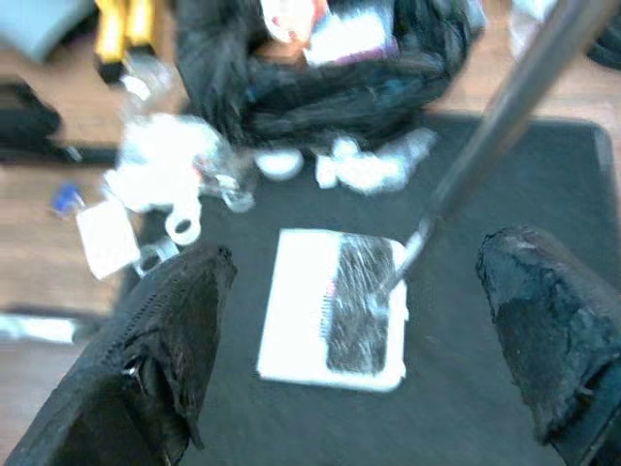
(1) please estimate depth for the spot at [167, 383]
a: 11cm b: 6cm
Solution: b
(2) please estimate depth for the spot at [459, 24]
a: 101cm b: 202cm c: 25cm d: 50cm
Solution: d
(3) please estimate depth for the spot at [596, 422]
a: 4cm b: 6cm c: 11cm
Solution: b
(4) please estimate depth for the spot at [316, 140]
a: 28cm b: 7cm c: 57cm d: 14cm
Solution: c
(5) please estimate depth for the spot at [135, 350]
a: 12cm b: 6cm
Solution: b
